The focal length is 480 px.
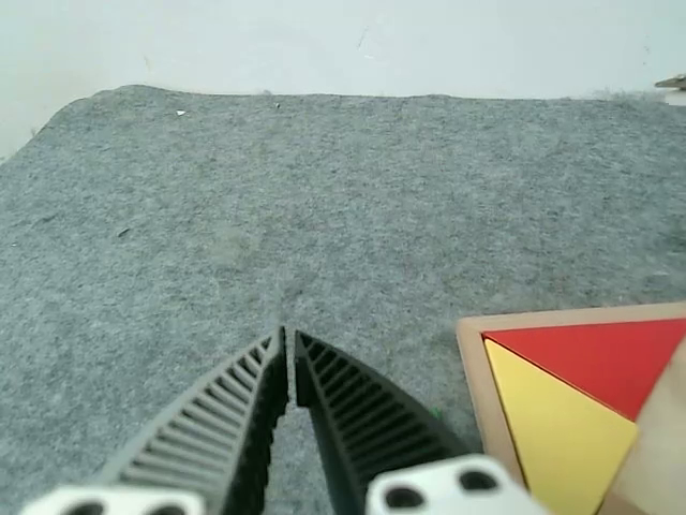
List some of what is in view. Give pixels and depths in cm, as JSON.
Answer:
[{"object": "tray", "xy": [472, 355], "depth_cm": 22.6}]

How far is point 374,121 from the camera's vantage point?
0.418m

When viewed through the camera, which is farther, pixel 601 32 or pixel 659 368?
pixel 601 32

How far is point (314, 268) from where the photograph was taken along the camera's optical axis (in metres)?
0.293

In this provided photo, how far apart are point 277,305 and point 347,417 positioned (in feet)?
0.601

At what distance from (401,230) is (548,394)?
0.138 meters

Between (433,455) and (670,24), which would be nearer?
(433,455)

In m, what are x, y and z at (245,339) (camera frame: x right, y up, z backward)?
(-0.051, -0.043, -0.259)

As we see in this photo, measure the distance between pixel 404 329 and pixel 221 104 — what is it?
1.086ft

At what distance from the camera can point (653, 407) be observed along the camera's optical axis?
196 millimetres

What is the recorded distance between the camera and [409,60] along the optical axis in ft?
1.423

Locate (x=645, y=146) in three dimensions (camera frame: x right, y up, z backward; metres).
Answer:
(0.216, 0.080, -0.344)

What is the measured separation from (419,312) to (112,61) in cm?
42.8

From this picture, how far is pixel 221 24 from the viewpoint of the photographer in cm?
45.1

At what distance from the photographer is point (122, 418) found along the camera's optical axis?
0.769 feet

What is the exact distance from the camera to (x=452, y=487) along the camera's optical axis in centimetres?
7.2

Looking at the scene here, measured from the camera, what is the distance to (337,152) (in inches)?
15.26

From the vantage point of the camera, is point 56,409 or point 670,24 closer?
point 56,409
